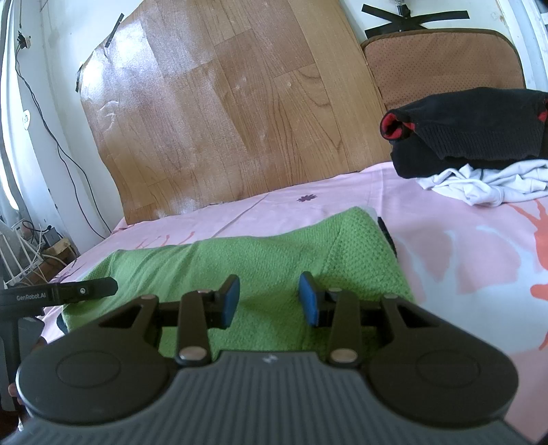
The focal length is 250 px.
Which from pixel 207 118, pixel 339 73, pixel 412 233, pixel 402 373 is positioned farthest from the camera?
pixel 207 118

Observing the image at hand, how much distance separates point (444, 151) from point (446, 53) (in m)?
0.228

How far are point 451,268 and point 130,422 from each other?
0.176 meters

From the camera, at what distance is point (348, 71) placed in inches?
12.47

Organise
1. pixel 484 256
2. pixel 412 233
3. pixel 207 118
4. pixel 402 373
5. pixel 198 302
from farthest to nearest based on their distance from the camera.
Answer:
pixel 207 118 → pixel 412 233 → pixel 484 256 → pixel 198 302 → pixel 402 373

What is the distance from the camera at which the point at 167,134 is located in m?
0.519

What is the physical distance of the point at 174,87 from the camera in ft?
1.480

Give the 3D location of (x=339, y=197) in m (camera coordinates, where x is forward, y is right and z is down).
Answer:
(0.341, 0.086, -0.044)

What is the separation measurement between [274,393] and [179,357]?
0.027 meters

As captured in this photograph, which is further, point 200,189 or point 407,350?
point 200,189

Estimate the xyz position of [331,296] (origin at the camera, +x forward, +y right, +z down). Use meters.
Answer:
(0.097, 0.022, 0.027)

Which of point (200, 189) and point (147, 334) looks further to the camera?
point (200, 189)

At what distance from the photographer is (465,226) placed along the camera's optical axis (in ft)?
0.537

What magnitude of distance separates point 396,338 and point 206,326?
5.6cm

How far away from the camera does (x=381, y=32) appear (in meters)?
0.275

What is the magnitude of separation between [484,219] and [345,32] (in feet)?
1.064

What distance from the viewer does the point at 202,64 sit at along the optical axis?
0.403 m

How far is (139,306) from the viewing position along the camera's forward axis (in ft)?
0.252

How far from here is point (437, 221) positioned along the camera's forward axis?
19.2 centimetres

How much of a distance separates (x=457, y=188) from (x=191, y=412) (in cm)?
25.8

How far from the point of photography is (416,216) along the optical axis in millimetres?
216

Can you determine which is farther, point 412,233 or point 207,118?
point 207,118

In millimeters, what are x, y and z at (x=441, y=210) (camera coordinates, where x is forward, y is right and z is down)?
(203, 156, -18)
